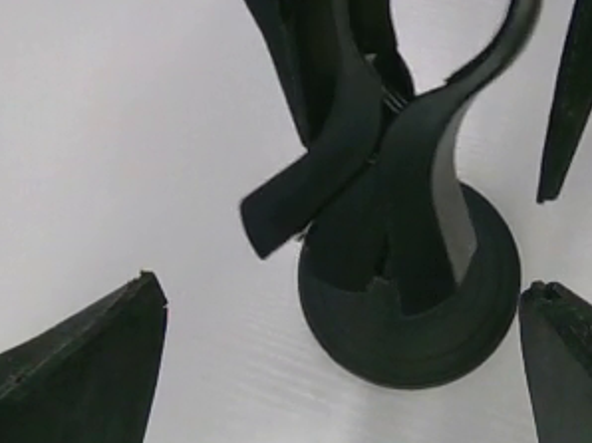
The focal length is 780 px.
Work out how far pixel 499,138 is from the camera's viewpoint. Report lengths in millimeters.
405 millimeters

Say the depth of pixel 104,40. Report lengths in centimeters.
45.4 centimeters

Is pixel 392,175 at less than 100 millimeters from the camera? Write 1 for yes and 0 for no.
0

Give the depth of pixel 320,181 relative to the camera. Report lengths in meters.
0.179 meters

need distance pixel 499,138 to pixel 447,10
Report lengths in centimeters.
8.3 centimeters

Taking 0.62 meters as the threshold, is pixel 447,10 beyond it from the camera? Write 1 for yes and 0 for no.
0

